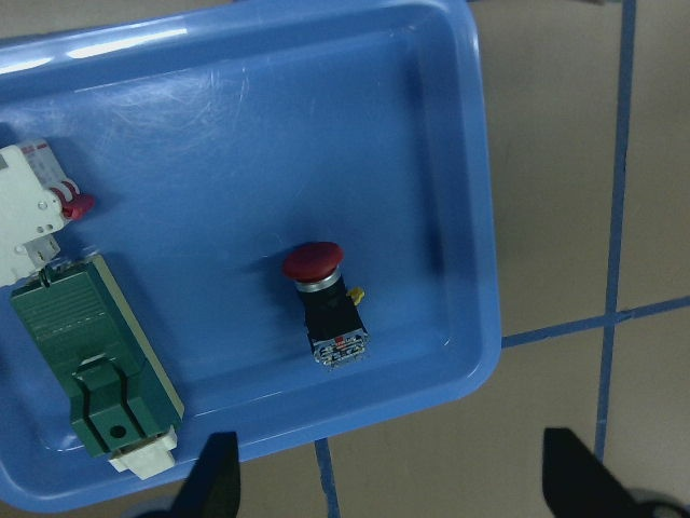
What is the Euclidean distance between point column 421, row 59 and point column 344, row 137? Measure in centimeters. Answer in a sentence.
Point column 421, row 59 and point column 344, row 137 sit about 6.4 cm from each other.
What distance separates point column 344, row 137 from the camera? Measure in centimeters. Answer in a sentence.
Point column 344, row 137 lies at roughly 30.3 cm from the camera.
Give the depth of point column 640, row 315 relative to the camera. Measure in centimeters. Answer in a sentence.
The z-distance from the camera to point column 640, row 315 is 40.1 cm.
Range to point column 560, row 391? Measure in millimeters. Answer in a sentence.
The z-distance from the camera to point column 560, row 391 is 409 mm.
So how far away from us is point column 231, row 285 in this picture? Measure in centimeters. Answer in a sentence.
The camera sees point column 231, row 285 at a depth of 32.0 cm.
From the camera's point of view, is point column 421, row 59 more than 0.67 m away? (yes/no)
No.
